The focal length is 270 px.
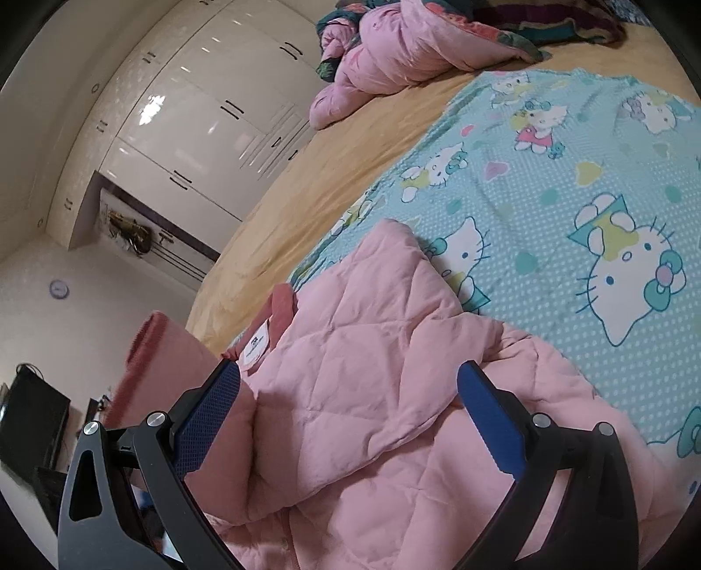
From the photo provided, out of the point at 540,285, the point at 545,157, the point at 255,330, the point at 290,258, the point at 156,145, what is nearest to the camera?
the point at 540,285

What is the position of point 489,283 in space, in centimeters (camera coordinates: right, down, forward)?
(11.6, -0.5, 20.0)

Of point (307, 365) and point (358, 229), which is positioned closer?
point (307, 365)

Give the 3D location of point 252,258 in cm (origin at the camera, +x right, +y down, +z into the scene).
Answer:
(-31.3, -9.6, 83.3)

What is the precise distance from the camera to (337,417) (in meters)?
0.18

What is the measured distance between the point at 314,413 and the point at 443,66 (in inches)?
30.25

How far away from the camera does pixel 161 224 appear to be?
2197 millimetres

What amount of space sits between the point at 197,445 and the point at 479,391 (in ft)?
0.34

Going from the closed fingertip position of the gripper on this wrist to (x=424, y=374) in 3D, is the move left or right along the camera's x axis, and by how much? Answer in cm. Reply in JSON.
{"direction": "right", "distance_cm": 4.7}

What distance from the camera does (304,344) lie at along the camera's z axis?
0.24m

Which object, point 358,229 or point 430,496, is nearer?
point 430,496

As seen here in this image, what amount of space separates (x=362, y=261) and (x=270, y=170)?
236.4cm

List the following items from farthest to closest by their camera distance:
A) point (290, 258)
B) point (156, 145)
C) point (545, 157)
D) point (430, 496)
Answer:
point (156, 145) → point (290, 258) → point (545, 157) → point (430, 496)

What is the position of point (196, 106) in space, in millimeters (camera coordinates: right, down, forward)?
(-1353, -1620, 1696)

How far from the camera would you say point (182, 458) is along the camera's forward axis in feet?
0.19

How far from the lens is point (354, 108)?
1.00 m

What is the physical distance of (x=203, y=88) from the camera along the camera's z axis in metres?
1.63

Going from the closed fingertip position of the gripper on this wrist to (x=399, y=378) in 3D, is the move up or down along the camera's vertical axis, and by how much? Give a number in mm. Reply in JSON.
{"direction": "down", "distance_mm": 24}

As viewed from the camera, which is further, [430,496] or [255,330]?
[255,330]

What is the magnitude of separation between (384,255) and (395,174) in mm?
227

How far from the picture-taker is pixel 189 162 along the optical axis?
6.341 ft

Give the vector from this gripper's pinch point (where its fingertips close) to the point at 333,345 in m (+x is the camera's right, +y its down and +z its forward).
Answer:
(-0.014, 0.010, 0.091)

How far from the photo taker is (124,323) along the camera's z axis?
1.94m

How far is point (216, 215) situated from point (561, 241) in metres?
2.61

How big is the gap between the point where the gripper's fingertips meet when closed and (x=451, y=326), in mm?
76

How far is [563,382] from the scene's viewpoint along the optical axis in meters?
0.10

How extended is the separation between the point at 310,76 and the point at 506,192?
8.329 ft
